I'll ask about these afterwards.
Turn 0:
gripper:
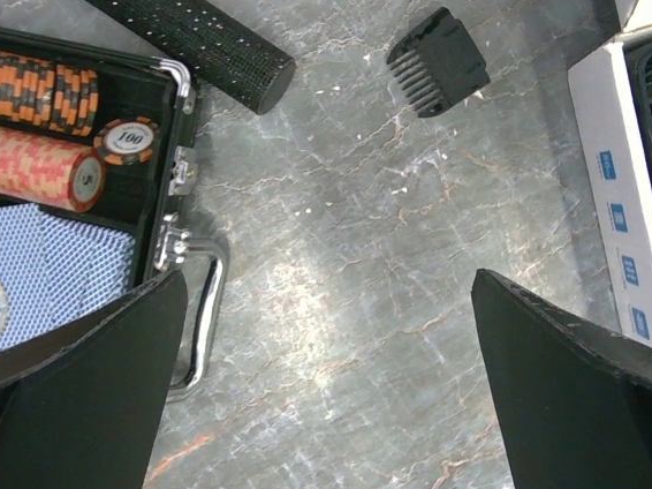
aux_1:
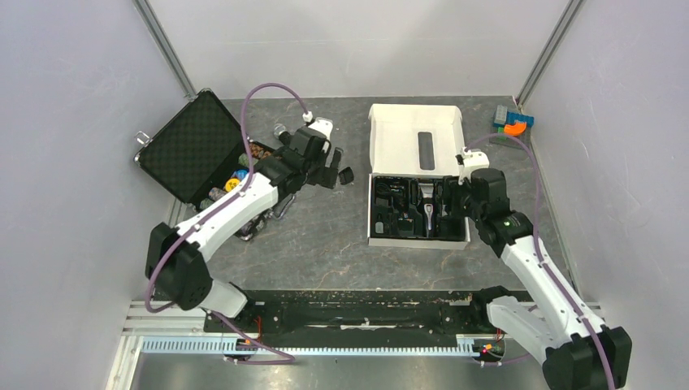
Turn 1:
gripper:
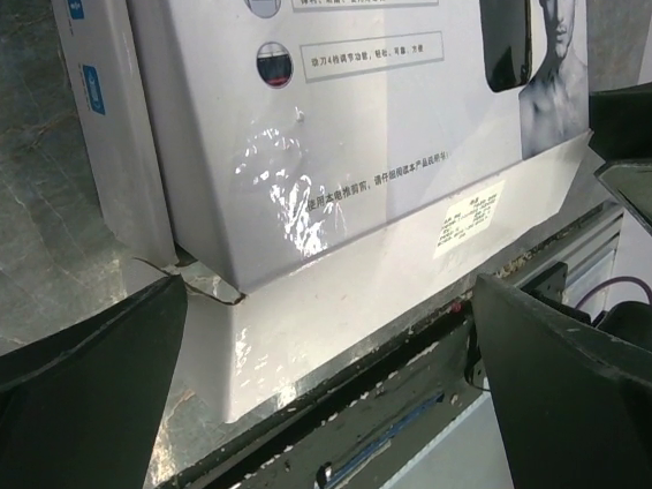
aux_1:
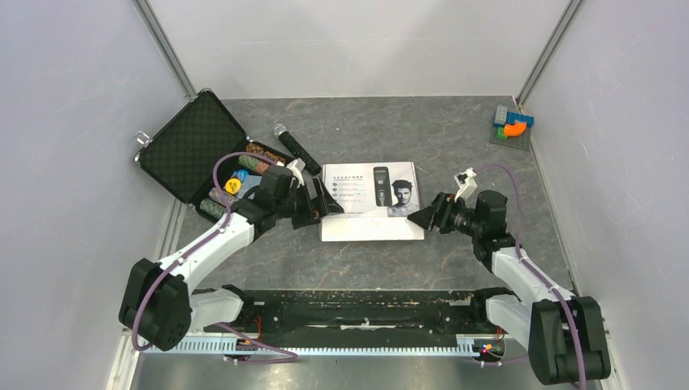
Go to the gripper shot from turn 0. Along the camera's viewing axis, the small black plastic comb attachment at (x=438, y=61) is twenty-nine centimetres out.
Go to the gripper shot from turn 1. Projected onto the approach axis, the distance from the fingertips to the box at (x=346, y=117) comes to five centimetres.
